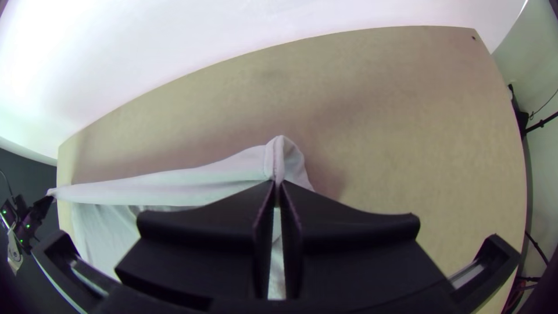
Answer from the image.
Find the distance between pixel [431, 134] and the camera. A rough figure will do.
15 cm
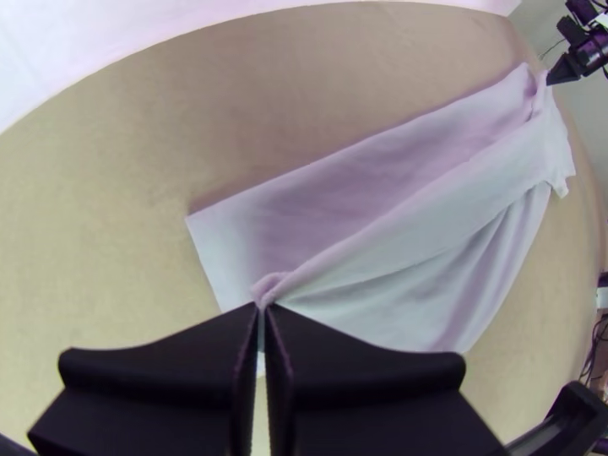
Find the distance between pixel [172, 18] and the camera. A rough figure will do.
19 cm
